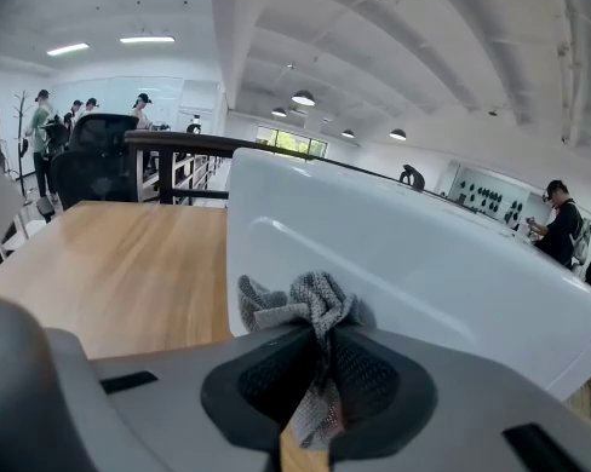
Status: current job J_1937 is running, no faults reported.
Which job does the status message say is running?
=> The job that is running is J_1937.
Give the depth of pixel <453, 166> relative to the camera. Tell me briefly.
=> 436.1 cm, roughly.
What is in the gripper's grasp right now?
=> A grey textured cloth
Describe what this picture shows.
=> A gripper is working beside a glossy white object on a table, in a large white room with several people in the background.
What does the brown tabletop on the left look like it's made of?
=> The tabletop looks like it is made of wood or a wood-look laminate.
